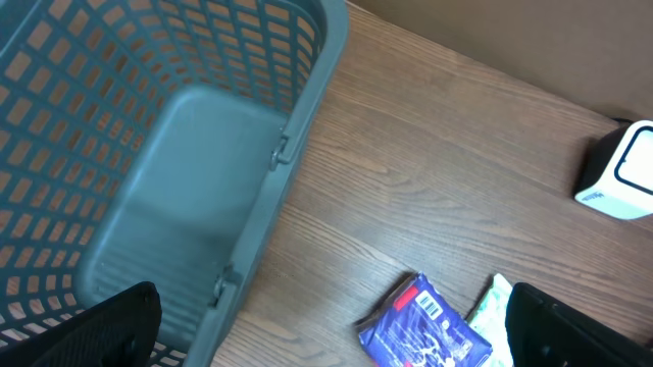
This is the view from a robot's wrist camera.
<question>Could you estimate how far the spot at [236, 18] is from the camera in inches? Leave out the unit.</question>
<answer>13.2</answer>
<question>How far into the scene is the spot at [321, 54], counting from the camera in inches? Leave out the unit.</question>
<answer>9.0</answer>
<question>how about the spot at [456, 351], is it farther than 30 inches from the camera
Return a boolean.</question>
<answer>False</answer>
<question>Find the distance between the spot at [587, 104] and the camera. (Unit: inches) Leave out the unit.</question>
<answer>22.0</answer>
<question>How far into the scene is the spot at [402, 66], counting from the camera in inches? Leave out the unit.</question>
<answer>22.8</answer>
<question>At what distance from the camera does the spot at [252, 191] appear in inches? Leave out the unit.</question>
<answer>19.7</answer>
